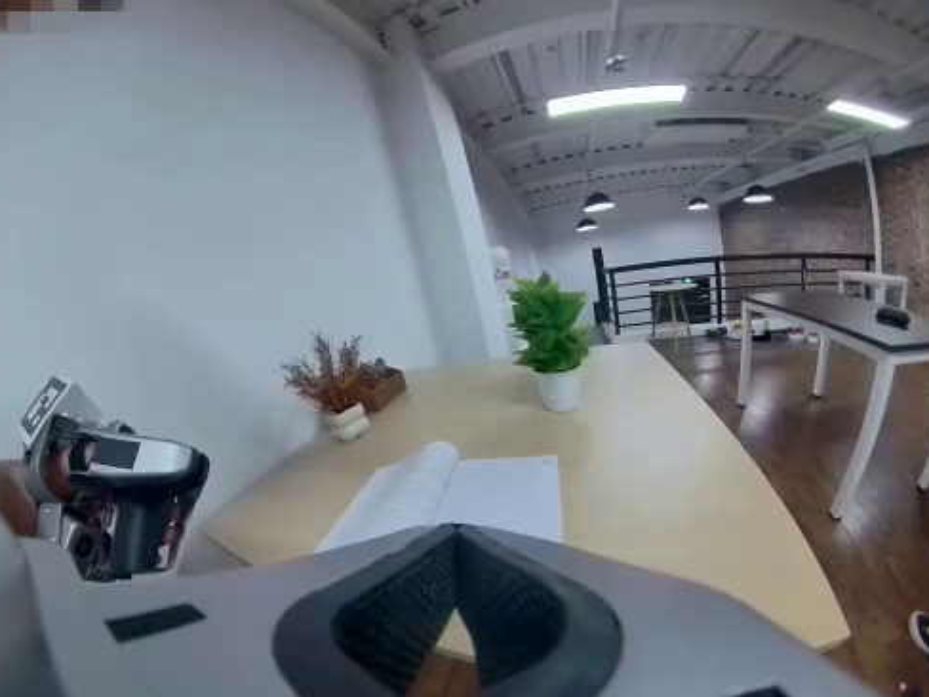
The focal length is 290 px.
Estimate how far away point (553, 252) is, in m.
4.859
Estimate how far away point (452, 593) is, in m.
0.098
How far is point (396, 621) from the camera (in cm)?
7.1
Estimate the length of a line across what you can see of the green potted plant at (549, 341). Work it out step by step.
Real size: about 11.8 cm
Endpoints: (528, 343), (587, 340)
Size in pixels = sqrt((587 - 528)^2 + (343 - 340)^2) = 59 px
